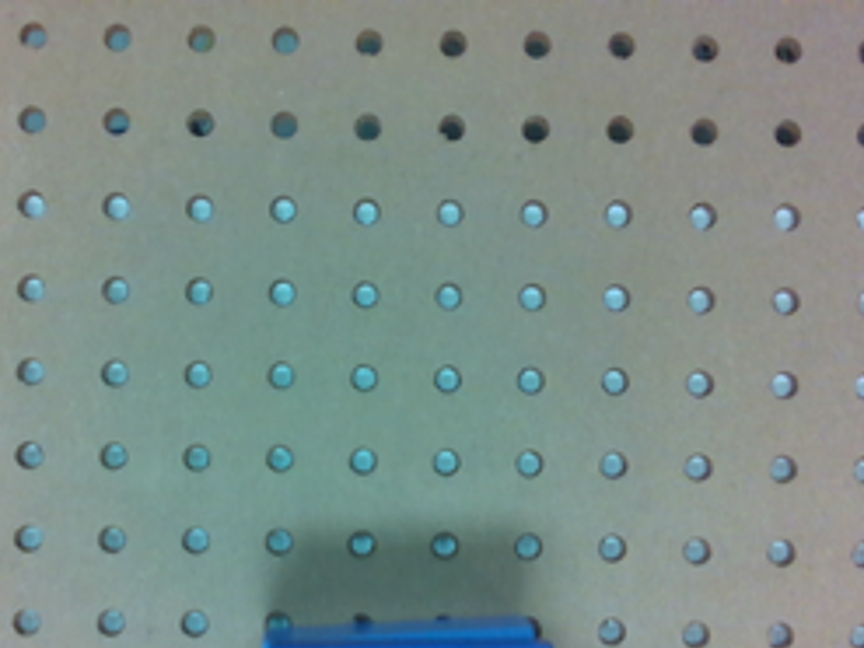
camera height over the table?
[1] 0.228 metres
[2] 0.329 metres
2

